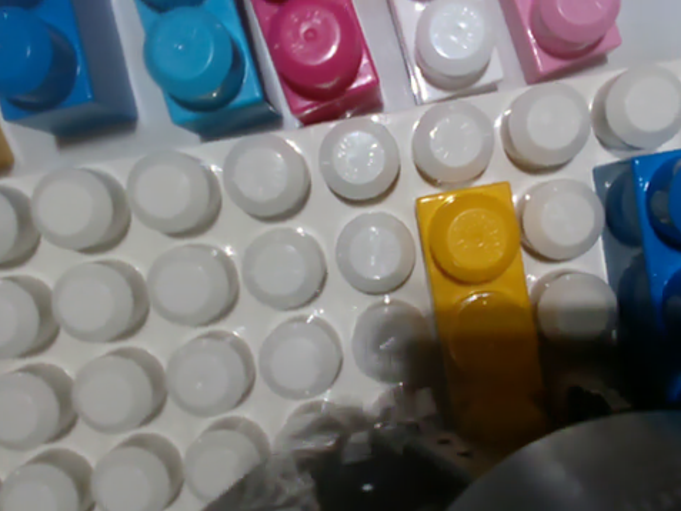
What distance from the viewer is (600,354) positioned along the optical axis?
0.217 m

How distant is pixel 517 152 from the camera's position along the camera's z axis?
21.3 centimetres

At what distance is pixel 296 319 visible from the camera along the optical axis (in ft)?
0.730

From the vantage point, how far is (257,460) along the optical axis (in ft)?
0.727

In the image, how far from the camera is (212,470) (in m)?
0.223

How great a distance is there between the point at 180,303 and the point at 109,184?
0.046m

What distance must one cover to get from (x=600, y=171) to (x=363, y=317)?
0.095m

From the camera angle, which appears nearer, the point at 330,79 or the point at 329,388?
the point at 330,79

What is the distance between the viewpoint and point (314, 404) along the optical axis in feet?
0.731

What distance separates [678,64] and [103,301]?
0.213 metres

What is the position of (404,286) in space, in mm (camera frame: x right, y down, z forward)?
(22, 11, 221)

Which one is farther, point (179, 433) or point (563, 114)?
point (179, 433)

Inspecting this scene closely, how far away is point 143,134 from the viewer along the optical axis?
0.254 meters

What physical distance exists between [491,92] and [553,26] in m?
0.036

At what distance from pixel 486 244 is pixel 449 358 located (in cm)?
4.0

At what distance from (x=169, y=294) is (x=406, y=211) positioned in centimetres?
8.4

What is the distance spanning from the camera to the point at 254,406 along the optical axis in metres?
0.225

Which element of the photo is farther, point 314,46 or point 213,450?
point 213,450

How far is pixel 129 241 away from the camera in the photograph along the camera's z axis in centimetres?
22.6

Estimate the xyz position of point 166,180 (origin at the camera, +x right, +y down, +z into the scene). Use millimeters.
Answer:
(-56, -24, 215)

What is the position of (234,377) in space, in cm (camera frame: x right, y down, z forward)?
(-3.5, 4.1, 22.0)
